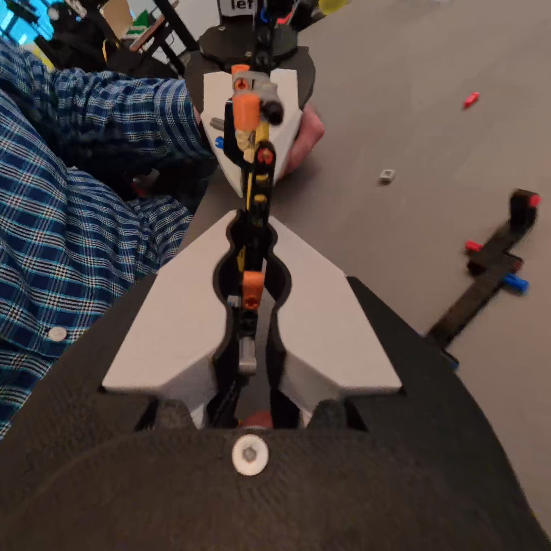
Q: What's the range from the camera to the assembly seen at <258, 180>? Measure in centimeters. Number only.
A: 10.1
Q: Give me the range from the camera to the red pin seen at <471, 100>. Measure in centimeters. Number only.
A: 21.3
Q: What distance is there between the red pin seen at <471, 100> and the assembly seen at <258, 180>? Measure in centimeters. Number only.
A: 20.5
